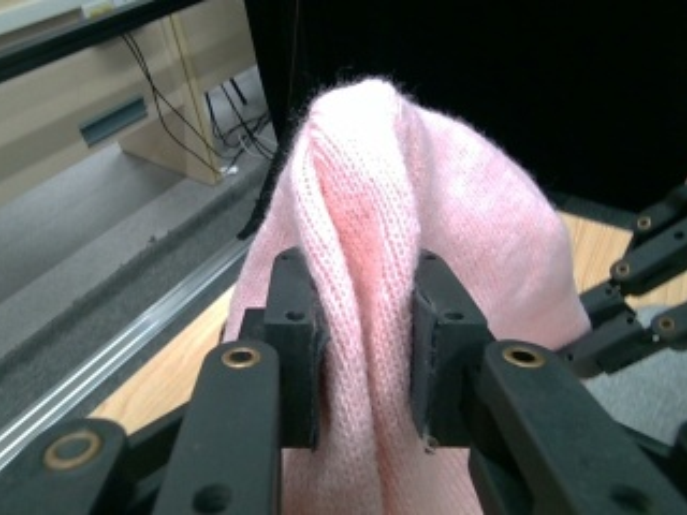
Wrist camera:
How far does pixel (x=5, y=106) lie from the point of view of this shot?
Around 102.2 cm.
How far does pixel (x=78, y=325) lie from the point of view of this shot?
Around 120.1 cm.
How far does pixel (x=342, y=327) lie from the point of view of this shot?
Around 8.7 cm.
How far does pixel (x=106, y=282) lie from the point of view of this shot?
Around 131.2 cm.
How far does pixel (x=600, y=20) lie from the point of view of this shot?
Around 101.9 cm.
